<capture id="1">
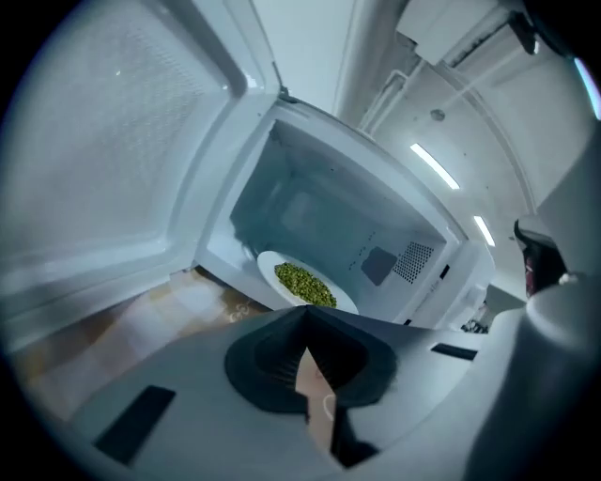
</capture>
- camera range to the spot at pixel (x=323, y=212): 0.41 metres
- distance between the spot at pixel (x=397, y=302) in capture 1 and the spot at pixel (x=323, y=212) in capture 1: 0.30 metres
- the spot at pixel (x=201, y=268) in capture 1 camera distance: 0.17 metres
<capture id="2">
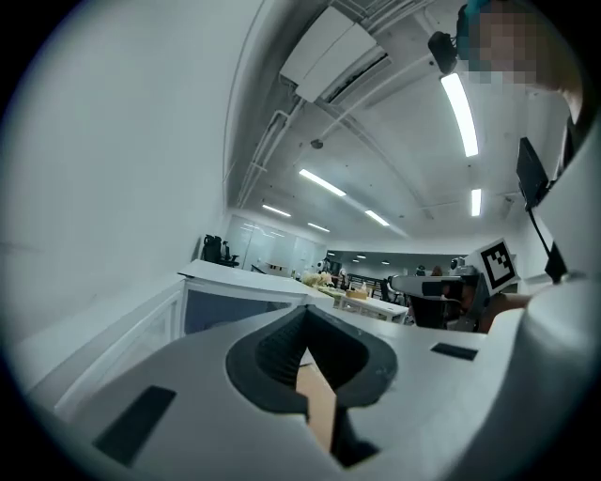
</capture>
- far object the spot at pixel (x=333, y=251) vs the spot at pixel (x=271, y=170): the spot at pixel (x=333, y=251)
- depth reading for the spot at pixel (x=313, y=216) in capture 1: 0.41 metres
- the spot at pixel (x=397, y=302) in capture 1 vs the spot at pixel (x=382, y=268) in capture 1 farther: the spot at pixel (x=382, y=268) in capture 1
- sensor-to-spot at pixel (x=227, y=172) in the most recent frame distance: 2.30 metres
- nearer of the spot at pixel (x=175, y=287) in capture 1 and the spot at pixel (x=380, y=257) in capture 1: the spot at pixel (x=175, y=287) in capture 1
